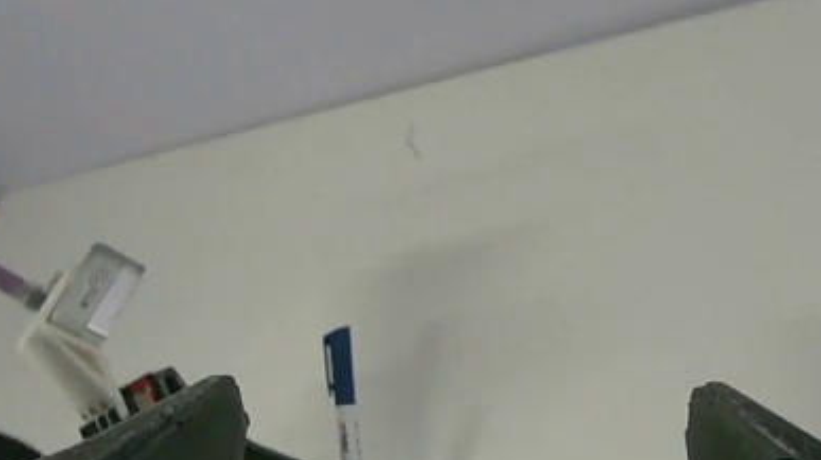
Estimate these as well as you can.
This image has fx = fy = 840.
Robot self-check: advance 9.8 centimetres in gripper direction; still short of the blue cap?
yes

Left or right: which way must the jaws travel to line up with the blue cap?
Left, no doubt.

